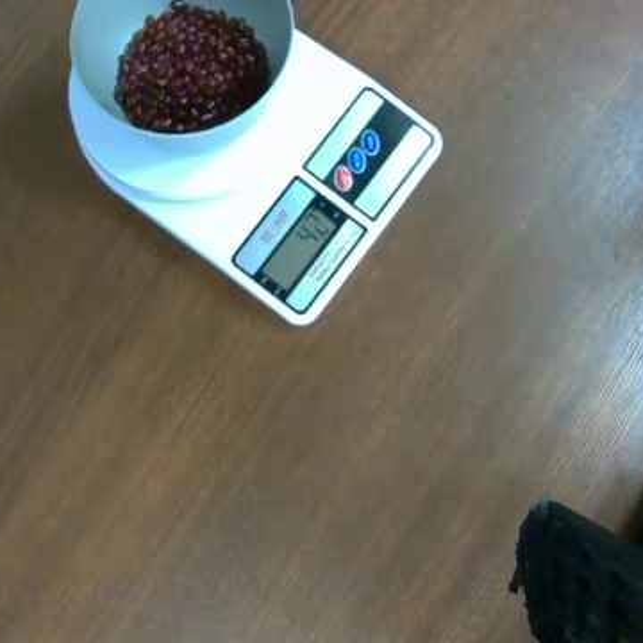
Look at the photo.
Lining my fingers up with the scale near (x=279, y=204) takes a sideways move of 1.3cm to the right.
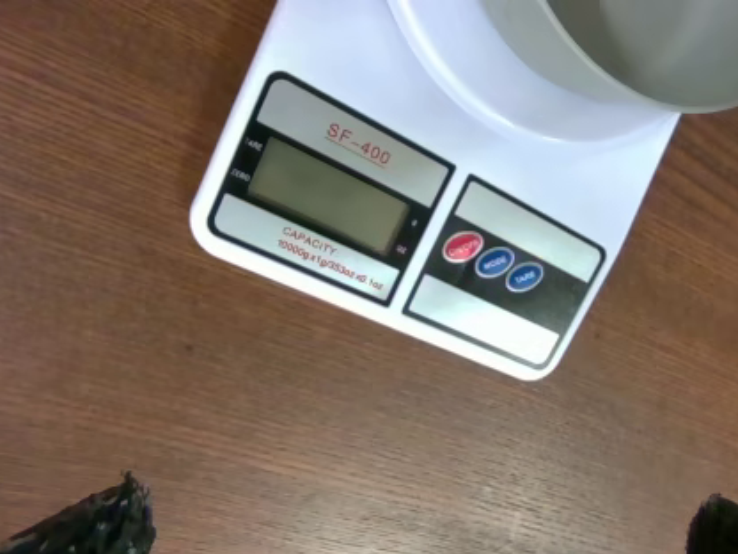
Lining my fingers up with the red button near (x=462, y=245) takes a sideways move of 1.2cm to the right.
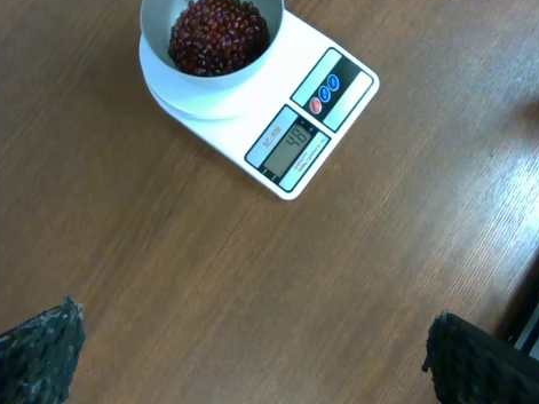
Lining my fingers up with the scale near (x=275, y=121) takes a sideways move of 1.3cm to the right.
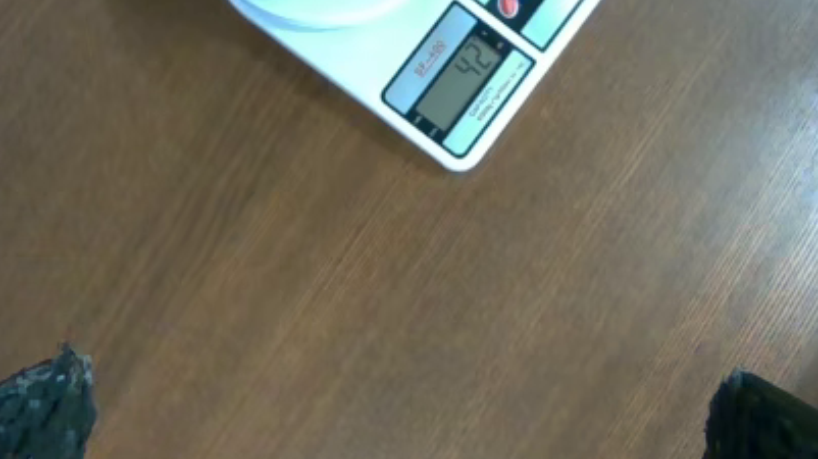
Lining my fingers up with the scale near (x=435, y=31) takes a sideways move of 1.3cm to the right.
